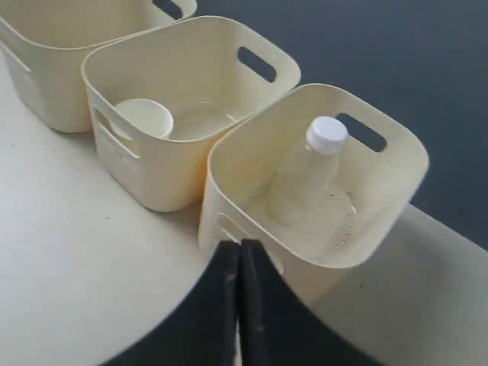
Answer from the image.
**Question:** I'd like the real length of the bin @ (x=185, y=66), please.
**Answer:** It measures roughly 11.2 in.

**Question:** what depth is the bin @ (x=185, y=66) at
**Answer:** It's 21.7 in away.

